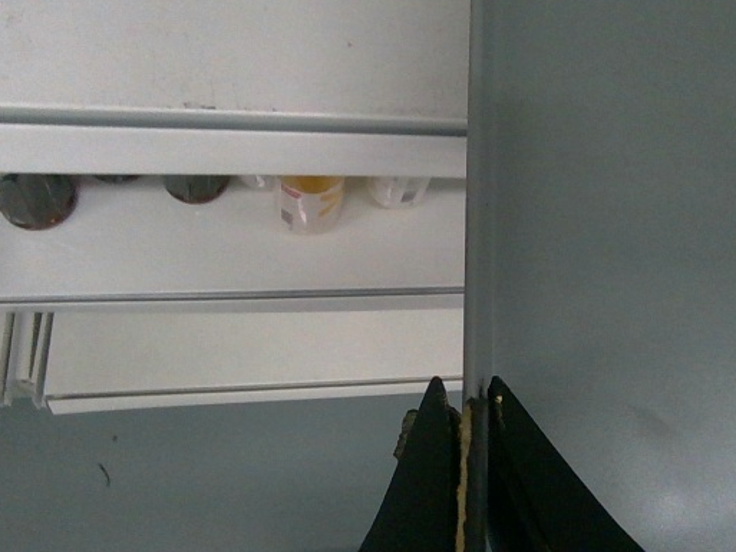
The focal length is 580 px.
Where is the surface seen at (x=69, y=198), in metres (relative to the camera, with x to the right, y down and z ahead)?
(-0.277, -0.073, 0.560)

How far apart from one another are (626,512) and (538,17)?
102 millimetres

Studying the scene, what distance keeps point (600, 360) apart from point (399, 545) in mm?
62

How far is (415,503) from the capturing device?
0.228 ft

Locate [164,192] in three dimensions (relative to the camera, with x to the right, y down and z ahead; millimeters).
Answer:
(-203, -84, 596)

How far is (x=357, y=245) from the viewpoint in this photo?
0.574 metres

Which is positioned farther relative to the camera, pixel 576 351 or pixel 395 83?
pixel 395 83

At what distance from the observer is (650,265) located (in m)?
0.114

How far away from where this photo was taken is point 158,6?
0.301 meters

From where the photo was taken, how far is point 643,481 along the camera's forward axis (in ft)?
0.338

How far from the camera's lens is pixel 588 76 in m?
0.121

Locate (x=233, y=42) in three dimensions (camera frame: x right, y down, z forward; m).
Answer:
(-0.068, -0.119, 0.298)

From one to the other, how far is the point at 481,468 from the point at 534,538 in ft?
0.052

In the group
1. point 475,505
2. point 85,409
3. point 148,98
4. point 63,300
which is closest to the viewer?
point 475,505

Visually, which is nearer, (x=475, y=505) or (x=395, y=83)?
(x=475, y=505)

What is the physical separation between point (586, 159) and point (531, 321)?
0.038 meters

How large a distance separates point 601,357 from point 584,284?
15 millimetres

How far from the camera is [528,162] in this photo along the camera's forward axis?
11.6 centimetres

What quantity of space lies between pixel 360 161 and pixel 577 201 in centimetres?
19.8

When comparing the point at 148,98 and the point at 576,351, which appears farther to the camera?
the point at 148,98

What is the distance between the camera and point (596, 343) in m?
0.110

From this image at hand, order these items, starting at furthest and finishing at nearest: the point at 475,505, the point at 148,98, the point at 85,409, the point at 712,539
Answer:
the point at 85,409
the point at 148,98
the point at 712,539
the point at 475,505

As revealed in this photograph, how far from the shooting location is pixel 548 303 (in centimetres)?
11.0
